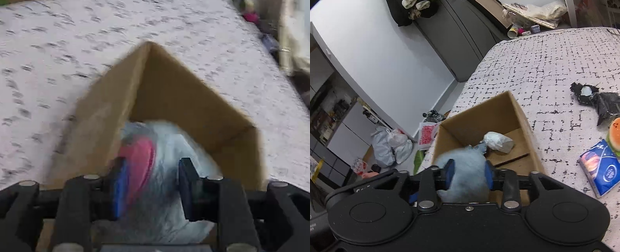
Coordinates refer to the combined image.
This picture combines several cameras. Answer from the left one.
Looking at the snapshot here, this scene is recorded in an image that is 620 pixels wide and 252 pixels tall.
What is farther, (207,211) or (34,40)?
(34,40)

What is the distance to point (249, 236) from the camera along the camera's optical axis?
0.069m

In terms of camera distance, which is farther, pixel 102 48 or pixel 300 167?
pixel 300 167

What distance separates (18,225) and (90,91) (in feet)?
0.674

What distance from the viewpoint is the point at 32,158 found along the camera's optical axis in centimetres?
22.1

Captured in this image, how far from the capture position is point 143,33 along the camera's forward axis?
15.78 inches

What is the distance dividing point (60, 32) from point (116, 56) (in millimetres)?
78

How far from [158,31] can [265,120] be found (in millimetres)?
271

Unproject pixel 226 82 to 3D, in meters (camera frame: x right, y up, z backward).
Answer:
(0.125, 0.074, -0.502)

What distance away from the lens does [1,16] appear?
0.809ft

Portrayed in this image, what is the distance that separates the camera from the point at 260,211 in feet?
0.317

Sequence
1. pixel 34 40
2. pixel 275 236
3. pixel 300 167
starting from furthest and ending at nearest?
1. pixel 300 167
2. pixel 34 40
3. pixel 275 236

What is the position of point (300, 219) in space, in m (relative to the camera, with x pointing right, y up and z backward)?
(0.040, -0.027, -0.072)

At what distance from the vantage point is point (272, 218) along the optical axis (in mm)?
86

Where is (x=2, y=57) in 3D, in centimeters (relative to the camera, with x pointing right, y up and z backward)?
(-13.4, 5.7, -23.0)

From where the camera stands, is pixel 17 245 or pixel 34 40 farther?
pixel 34 40

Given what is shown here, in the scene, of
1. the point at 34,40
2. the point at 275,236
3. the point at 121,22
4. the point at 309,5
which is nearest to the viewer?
the point at 275,236

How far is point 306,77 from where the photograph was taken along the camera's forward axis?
37.02 inches

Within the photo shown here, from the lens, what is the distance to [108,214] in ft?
0.326

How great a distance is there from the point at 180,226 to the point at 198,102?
0.525 ft

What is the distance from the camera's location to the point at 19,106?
0.227m

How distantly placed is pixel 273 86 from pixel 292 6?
427 millimetres

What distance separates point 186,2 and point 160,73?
34.2cm
